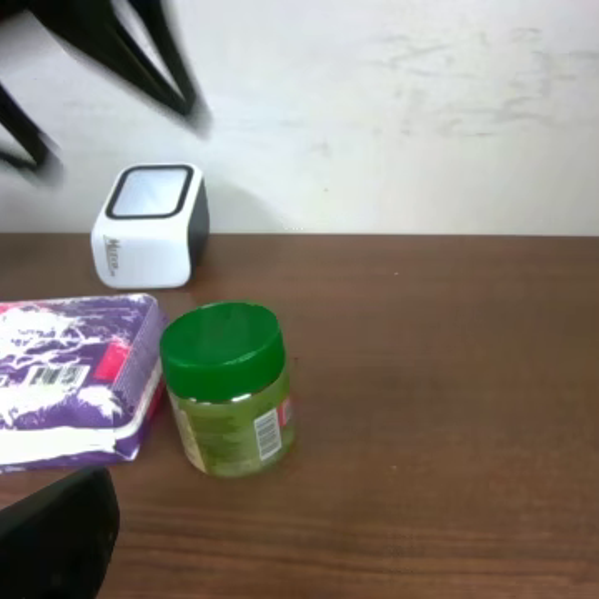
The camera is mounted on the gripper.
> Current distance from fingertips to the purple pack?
~11.0 in
